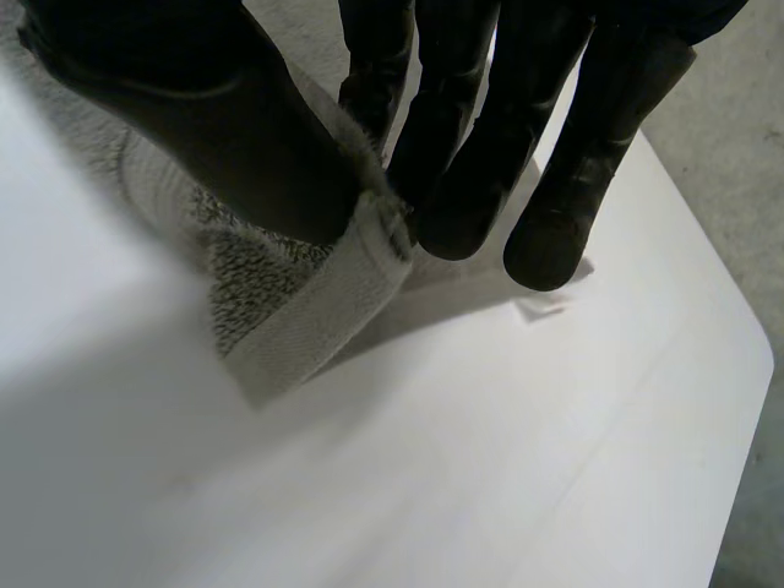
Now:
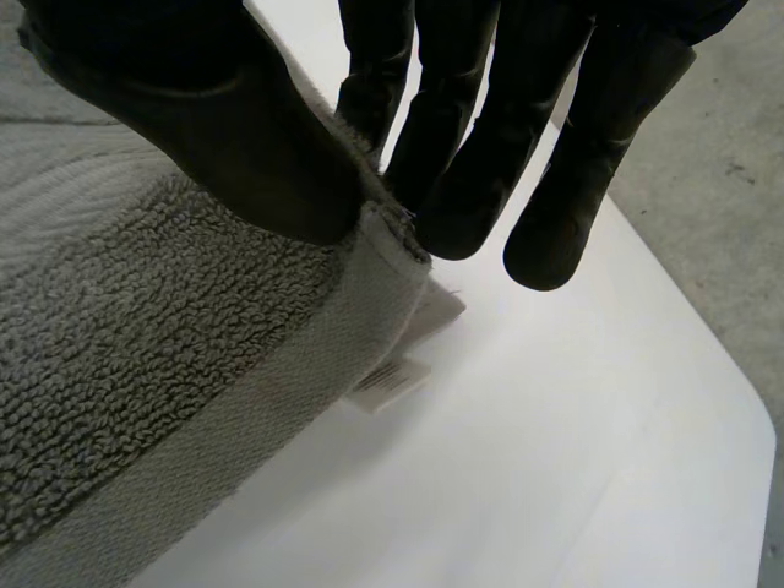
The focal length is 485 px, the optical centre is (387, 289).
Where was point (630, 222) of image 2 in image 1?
[671, 177]
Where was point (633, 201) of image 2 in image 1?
[677, 159]
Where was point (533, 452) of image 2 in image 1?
[602, 343]
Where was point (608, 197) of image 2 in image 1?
[652, 156]
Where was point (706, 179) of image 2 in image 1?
[745, 143]
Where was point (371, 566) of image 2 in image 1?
[514, 392]
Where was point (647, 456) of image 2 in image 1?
[677, 360]
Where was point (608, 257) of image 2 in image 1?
[654, 207]
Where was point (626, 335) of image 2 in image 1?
[666, 270]
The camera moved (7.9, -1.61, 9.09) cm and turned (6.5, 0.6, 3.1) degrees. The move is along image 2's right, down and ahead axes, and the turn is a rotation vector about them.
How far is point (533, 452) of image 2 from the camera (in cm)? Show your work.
In image 1: (602, 343)
Lens distortion: small
Without the rotation = (602, 343) rotated by (-6.5, -0.6, -3.1) degrees = (604, 387)
Shift in x = 604 - 533 = 71 px
Pixels from centre = 604 - 387 = 217 px
Depth = (focal length × move right - pixels from centre × move ahead) / shift = (485 × 7.9 - 217 × 9.09) / 71 = (3831.5 - 1972.53) / 71 = 1858.97 / 71 = 26.2 cm
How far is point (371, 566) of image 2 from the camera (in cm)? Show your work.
In image 1: (514, 392)
Lens distortion: small
Without the rotation = (514, 392) rotated by (-6.5, -0.6, -3.1) degrees = (519, 444)
Shift in x = 519 - 371 = 148 px
Pixels from centre = 519 - 387 = 132 px
Depth = (focal length × move right - pixels from centre × move ahead) / shift = (485 × 7.9 - 132 × 9.09) / 148 = (3831.5 - 1199.88) / 148 = 2631.62 / 148 = 17.8 cm
